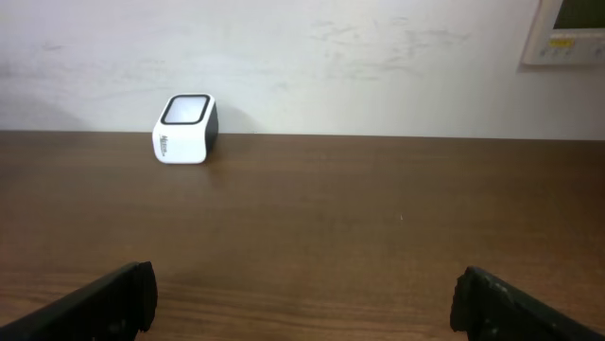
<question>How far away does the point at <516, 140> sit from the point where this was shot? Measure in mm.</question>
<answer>Estimated at 592 millimeters.</answer>
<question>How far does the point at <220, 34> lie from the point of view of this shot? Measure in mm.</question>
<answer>The depth is 552 millimeters.</answer>
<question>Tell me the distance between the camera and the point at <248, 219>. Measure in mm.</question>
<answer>Close to 395 millimeters.</answer>
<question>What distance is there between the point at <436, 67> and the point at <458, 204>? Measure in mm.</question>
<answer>Around 264 millimeters.</answer>
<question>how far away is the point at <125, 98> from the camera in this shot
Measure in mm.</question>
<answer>About 630 millimeters.</answer>
